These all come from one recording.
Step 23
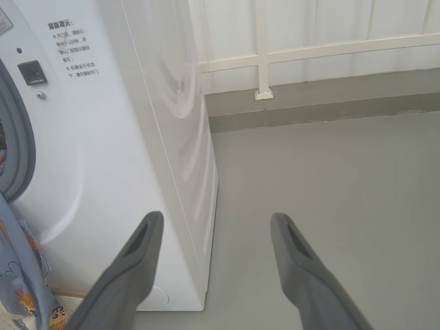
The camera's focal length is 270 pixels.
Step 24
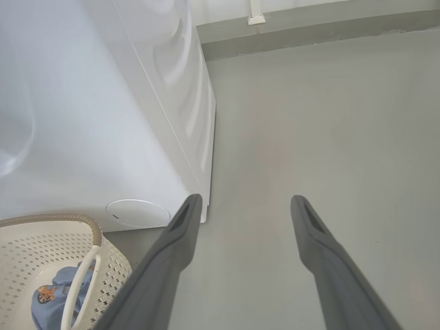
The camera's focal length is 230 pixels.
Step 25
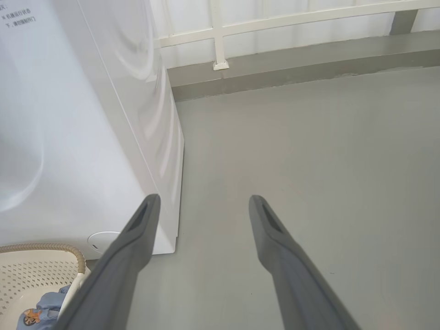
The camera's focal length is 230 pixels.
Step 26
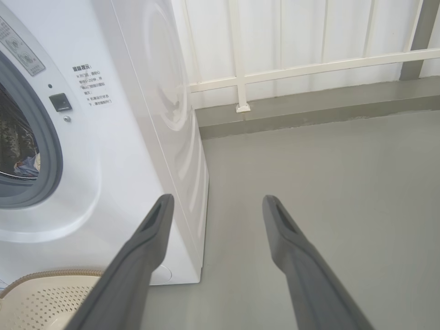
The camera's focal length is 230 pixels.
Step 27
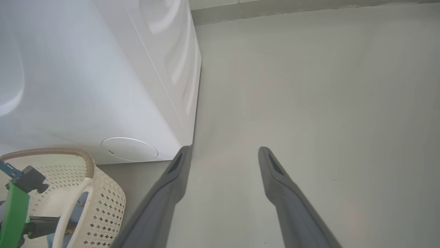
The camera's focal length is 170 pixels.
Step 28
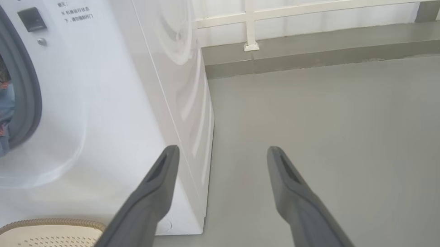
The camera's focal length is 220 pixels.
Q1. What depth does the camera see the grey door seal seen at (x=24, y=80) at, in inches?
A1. 10.6

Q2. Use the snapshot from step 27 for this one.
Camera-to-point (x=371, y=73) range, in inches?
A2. 19.3

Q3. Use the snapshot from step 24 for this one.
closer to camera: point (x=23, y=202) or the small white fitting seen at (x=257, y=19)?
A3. point (x=23, y=202)

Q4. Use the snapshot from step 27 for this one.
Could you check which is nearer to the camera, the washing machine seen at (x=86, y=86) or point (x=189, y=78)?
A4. washing machine seen at (x=86, y=86)

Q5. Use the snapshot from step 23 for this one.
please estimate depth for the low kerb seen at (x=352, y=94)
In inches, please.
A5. 42.7

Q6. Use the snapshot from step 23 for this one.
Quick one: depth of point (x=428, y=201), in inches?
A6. 26.0

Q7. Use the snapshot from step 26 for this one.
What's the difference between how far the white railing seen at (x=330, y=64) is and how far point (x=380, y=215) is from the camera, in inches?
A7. 19.8

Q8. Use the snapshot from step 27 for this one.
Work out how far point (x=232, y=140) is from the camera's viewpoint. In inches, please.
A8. 16.9

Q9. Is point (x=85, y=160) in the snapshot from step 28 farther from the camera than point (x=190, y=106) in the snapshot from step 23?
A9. No.

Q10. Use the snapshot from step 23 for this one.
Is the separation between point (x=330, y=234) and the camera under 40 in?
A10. Yes.

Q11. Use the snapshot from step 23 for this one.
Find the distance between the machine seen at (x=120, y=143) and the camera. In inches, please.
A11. 11.4

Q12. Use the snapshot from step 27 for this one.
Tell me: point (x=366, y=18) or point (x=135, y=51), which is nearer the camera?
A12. point (x=135, y=51)

